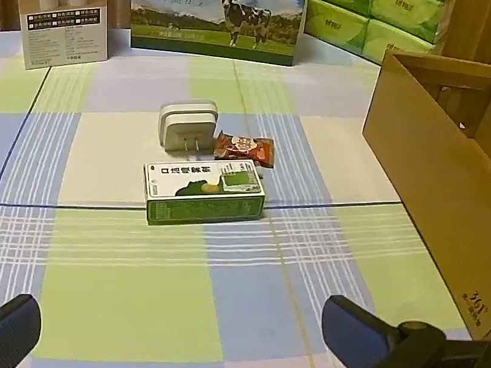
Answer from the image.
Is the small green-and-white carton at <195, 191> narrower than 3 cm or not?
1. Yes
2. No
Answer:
2. No
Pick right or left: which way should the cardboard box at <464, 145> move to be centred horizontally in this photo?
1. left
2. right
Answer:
1. left
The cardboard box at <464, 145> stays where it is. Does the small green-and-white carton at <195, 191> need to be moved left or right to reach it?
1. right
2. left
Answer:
1. right
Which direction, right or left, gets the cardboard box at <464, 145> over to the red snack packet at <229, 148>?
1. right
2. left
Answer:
2. left
